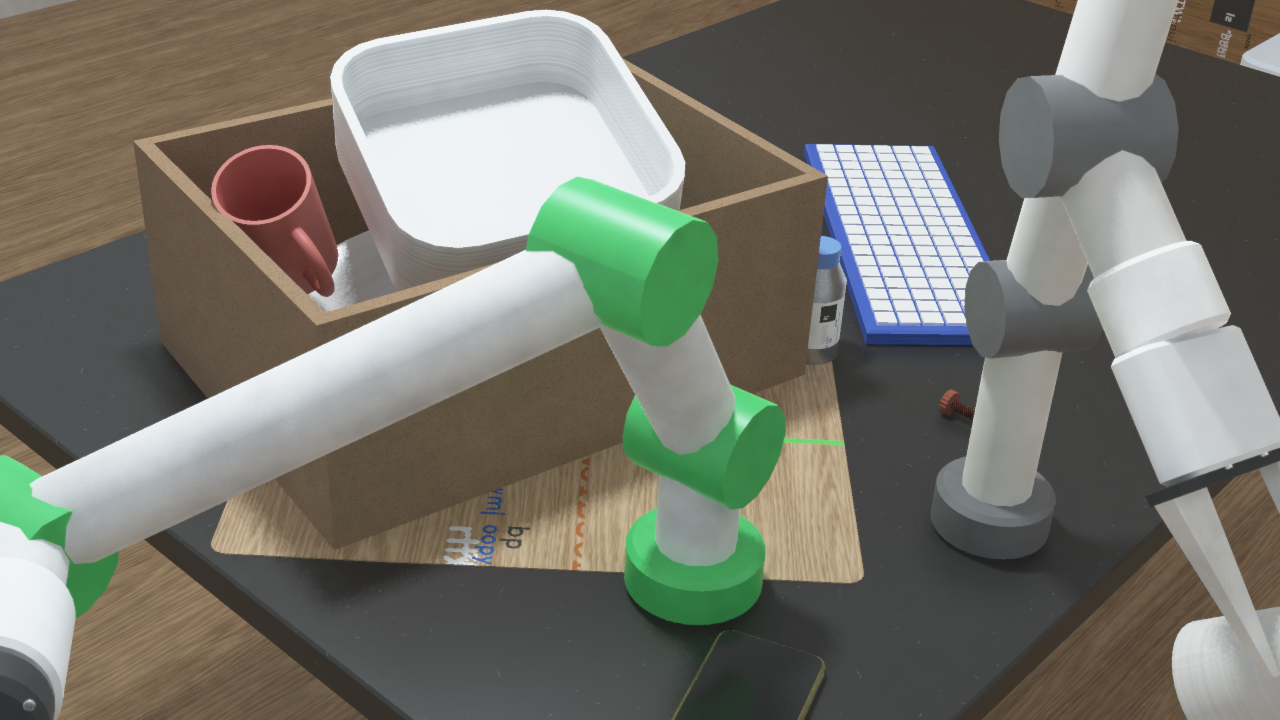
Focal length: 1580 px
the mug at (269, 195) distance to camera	111.5 cm
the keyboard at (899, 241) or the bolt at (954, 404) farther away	The keyboard
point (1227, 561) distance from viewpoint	71.5 cm
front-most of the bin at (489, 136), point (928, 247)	The bin at (489, 136)
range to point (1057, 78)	76.8 cm
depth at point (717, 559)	97.2 cm
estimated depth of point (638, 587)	97.9 cm
